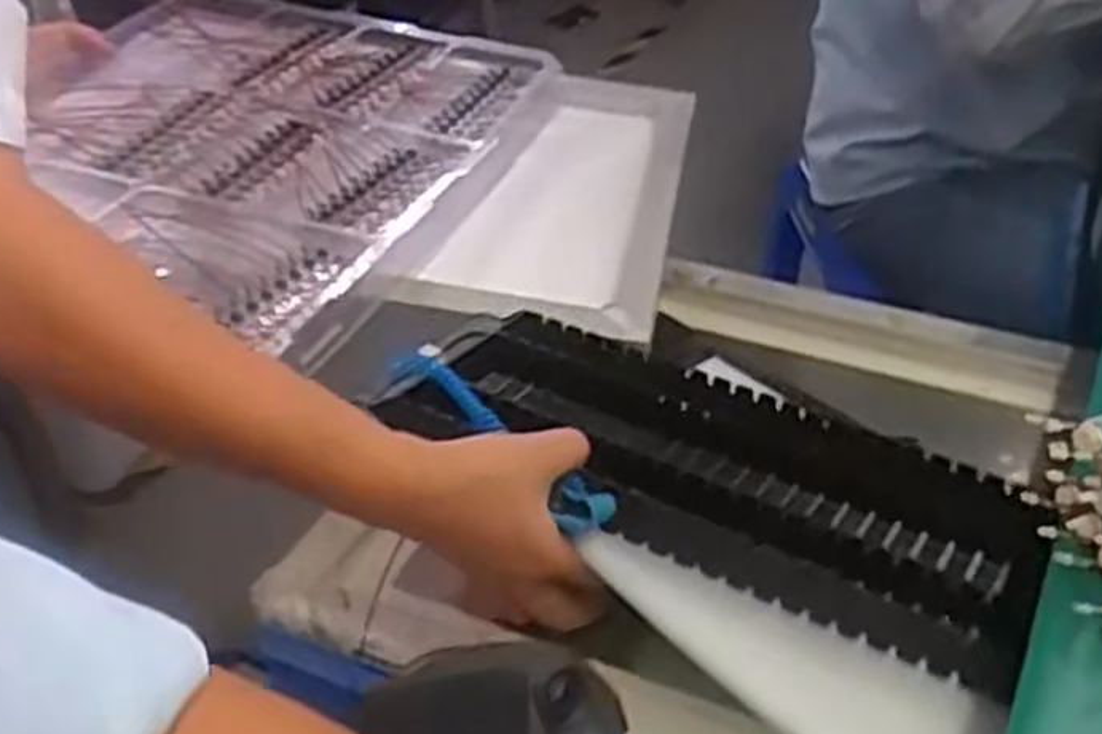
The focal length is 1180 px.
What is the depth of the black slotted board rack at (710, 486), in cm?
66.2
